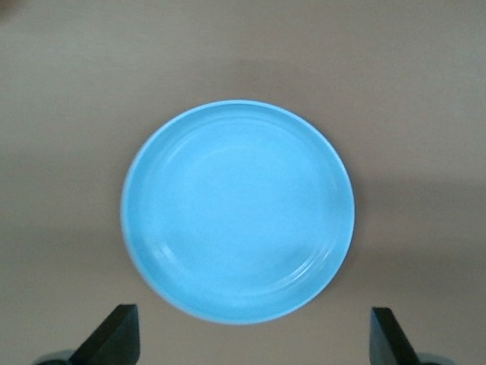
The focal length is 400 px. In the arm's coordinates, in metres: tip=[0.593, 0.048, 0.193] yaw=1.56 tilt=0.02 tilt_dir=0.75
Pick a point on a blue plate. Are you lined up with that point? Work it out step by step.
Blue plate: at (238, 211)
Going straight down, the gripper lands at: (266, 211)
Gap right in the image ≈ -0.026 m
Gap up in the image ≈ 0.000 m
Image right, in the arm's axes = (cos(yaw), sin(yaw)) = (cos(1.56), sin(1.56)) = (0.011, 1.000)
Image up, in the arm's axes = (-sin(yaw), cos(yaw)) = (-1.000, 0.011)
Move = gap right × image right + gap up × image up = -0.026 × (0.011, 1.000) + 0.000 × (-1.000, 0.011) = (0.000, -0.026) m
Target = tip + move = (0.593, 0.048) + (0.000, -0.026) = (0.593, 0.022) m
Length of the move = √(0.000² + (-0.026)²) = 0.026 m
Lined up (within 0.02 m)? 0.026 ≥ 0.02, so no
